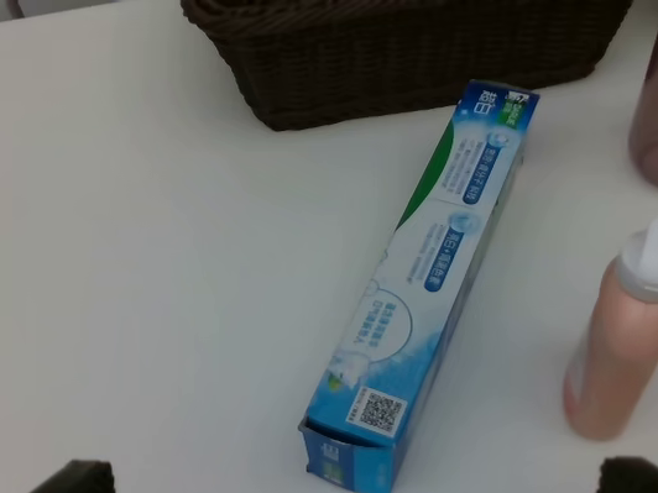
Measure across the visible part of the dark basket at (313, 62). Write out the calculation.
Actual size ≈ 23.8 cm
Edge pixels: (229, 64), (594, 64)
Size in pixels = 594 − 229 = 365 px
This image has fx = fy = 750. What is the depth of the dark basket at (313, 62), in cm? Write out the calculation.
Depth = focal length × actual size ÷ size in pixels = 750 × 23.8 ÷ 365 = 48.9 cm
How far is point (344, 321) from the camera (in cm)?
41.0
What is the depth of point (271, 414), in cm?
38.0
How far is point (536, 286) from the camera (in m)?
0.418
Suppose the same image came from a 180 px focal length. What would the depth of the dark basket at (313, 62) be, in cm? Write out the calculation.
Depth = focal length × actual size ÷ size in pixels = 180 × 23.8 ÷ 365 = 11.7 cm
